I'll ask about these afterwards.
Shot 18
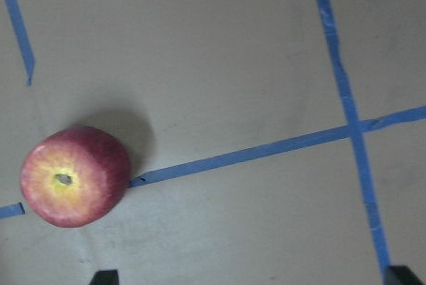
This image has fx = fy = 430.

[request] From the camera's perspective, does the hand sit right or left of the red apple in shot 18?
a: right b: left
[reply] a
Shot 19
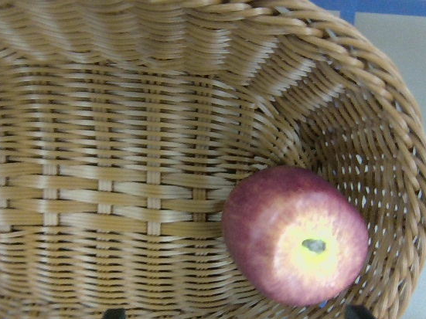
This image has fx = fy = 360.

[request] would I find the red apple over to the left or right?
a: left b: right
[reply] b
